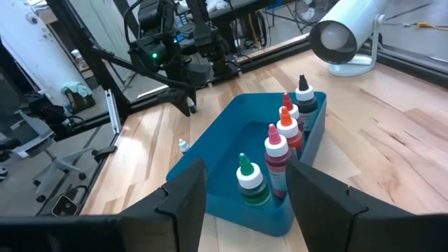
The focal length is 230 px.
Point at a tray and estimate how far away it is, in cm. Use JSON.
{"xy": [235, 135], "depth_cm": 48.3}
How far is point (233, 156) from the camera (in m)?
0.440
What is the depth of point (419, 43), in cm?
224.0
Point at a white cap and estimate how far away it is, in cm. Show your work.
Location: (249, 181)
Endpoints: (239, 180), (260, 172)
Span in pixels = √((260 - 239)² + (180 - 172)²) = 22 px
Real span ≈ 2.6 cm
Distance from the camera = focal length · real span / span in pixels = 230 · 2.6 / 22 = 27.2 cm
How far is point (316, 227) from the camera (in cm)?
7.7
